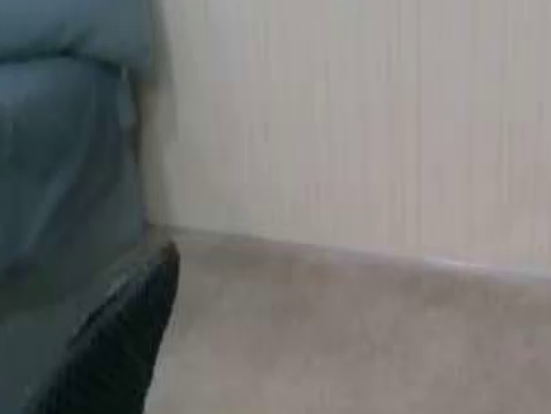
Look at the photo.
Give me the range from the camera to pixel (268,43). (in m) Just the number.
1.135
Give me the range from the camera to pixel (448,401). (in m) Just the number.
0.829
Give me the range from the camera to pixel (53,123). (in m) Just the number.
1.095
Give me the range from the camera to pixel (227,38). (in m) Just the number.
1.170
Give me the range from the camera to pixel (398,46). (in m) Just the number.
1.021
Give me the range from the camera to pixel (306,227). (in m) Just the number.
1.226
